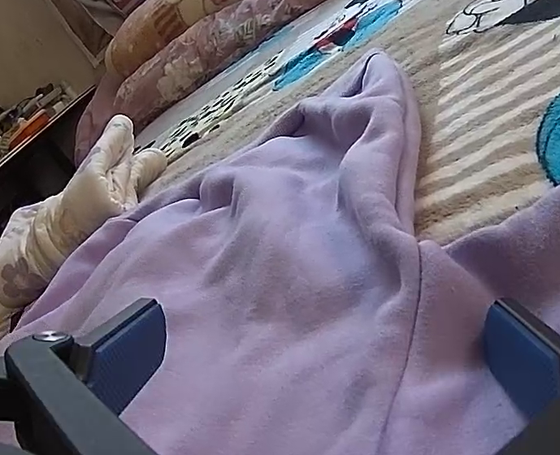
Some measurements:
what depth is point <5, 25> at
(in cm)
about 210.9 centimeters
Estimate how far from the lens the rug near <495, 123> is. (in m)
about 0.249 meters
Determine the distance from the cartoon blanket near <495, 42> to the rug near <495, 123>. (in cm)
about 10.4 centimeters
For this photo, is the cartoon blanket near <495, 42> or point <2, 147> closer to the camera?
the cartoon blanket near <495, 42>
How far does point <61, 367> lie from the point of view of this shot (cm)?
about 8.4 centimeters
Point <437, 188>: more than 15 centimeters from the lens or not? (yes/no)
yes
